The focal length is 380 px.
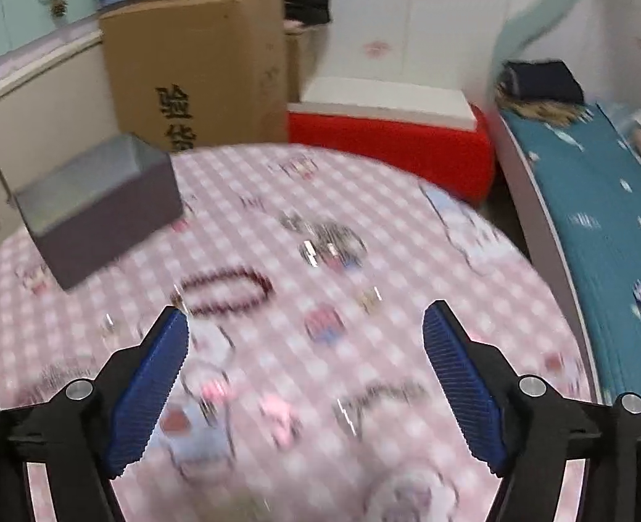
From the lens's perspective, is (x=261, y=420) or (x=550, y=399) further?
(x=261, y=420)

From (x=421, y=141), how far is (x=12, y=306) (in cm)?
125.4

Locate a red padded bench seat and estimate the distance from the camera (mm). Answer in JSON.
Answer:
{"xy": [387, 144], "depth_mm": 1279}

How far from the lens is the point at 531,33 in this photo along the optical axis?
1.136m

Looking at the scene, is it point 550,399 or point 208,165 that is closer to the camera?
point 550,399

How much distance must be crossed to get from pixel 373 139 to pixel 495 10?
745 millimetres

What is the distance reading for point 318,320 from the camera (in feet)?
0.892

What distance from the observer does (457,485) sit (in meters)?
0.186

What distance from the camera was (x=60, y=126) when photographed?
29.68 inches

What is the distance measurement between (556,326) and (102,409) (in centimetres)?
30.4

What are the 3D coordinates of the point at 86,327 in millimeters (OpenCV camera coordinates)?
(-181, 57, 256)

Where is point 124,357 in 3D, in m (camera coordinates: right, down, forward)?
(-0.049, 0.026, 0.086)

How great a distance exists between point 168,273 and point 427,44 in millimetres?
1439

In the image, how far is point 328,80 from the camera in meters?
1.426

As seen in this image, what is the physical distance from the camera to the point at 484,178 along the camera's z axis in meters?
1.300

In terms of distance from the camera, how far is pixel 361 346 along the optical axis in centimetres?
25.7

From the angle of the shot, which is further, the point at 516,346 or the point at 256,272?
the point at 256,272

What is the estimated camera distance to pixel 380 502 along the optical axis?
0.599 feet
